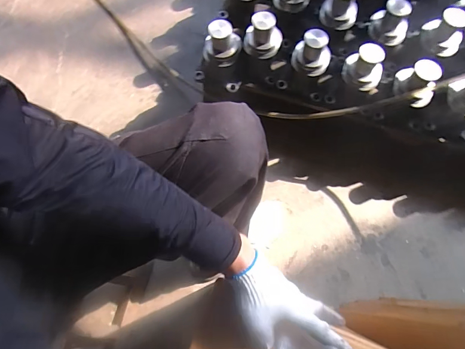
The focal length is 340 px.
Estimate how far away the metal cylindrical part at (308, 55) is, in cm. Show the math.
Edges: (311, 28), (311, 77)
Actual span ≈ 10.0 cm
Span in pixels = 77 - 28 = 49 px
Distance from the camera = focal length × actual span / span in pixels = 340 × 10.0 / 49 = 69.4 cm
